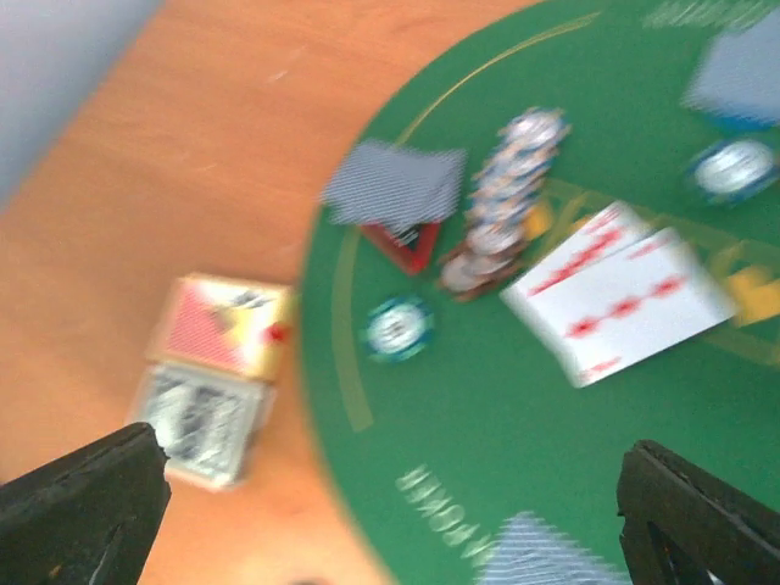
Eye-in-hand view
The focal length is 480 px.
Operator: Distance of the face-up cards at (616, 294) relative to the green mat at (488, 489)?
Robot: approximately 13.6 centimeters
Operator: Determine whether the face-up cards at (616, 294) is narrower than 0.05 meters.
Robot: no
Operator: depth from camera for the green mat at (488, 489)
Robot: approximately 26.8 centimeters
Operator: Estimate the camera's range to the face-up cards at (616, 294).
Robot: approximately 28.3 centimeters
